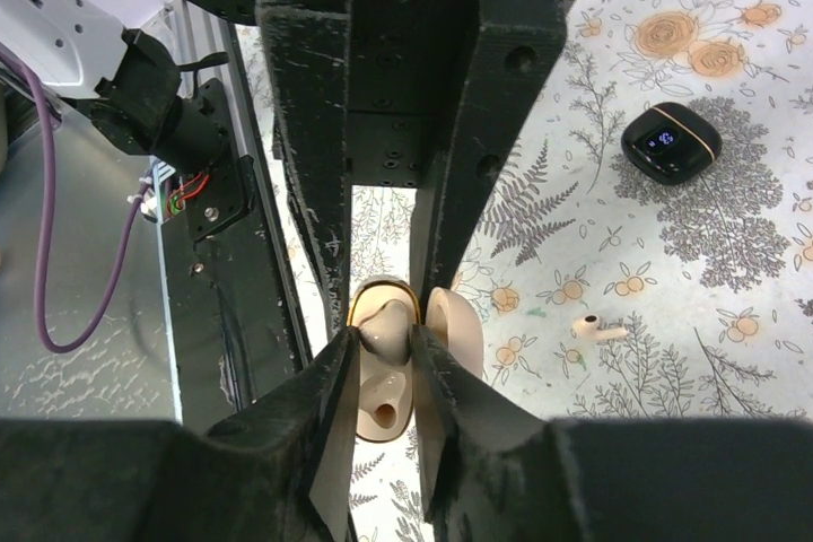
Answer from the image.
will need to grip the small glossy black case, how wide is it
Answer in m. Reply in plain English.
=> Something like 0.051m.
Where along the depth axis is the earbud at (x=587, y=330), counting from the camera (m)? Reply in plain English.
=> It's about 0.297m away.
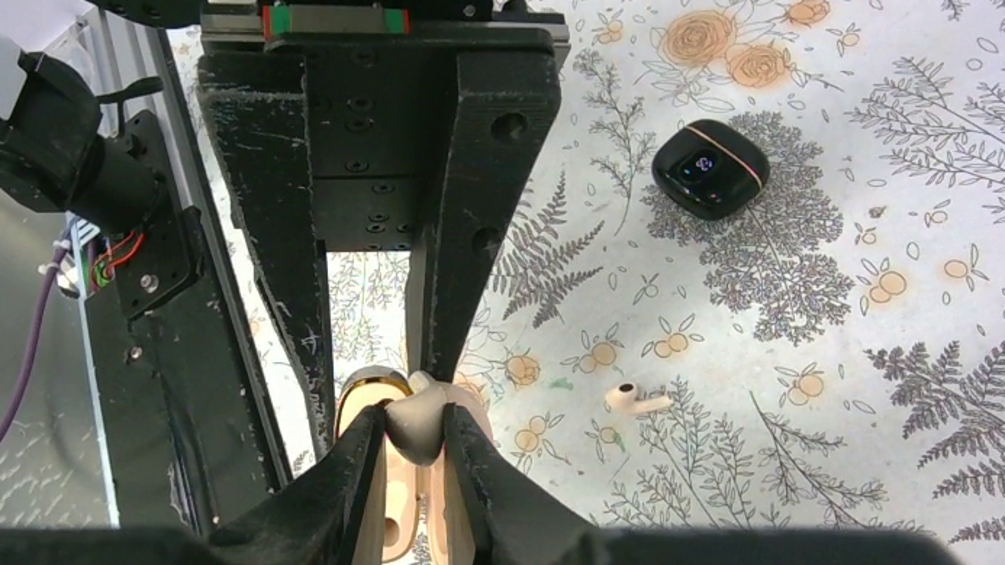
will need to grip the black case, how wide is it
Answer in m. Reply in plain English.
=> Something like 0.051m.
Where along the depth axis is the earbud at (x=622, y=400), counting from the camera (m)? Reply in plain English.
=> It's about 0.310m away.
